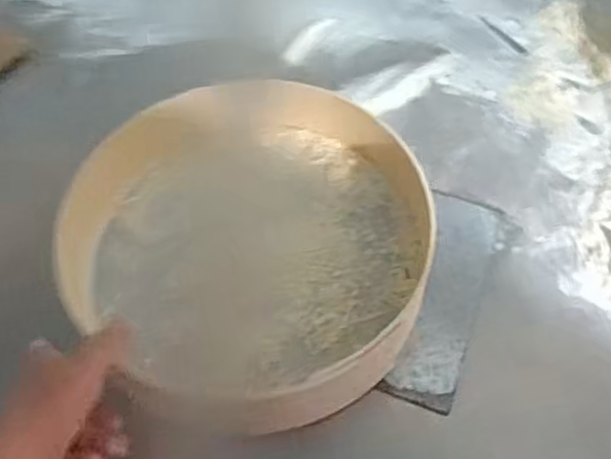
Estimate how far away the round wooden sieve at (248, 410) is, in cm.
60.7
